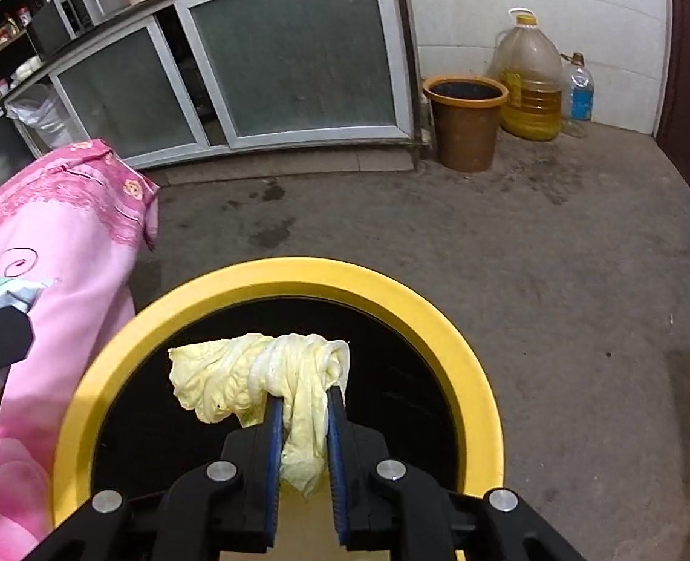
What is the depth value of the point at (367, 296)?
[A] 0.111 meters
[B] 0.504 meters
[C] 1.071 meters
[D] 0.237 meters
[D] 0.237 meters

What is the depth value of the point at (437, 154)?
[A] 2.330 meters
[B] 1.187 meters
[B] 1.187 meters

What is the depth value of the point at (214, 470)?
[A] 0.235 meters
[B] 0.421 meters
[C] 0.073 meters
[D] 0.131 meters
[C] 0.073 meters

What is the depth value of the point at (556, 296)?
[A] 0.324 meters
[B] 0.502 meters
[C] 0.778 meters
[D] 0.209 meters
[C] 0.778 meters

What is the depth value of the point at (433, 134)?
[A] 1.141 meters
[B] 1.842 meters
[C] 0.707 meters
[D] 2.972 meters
[A] 1.141 meters

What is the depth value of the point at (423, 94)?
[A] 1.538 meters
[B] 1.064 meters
[B] 1.064 meters

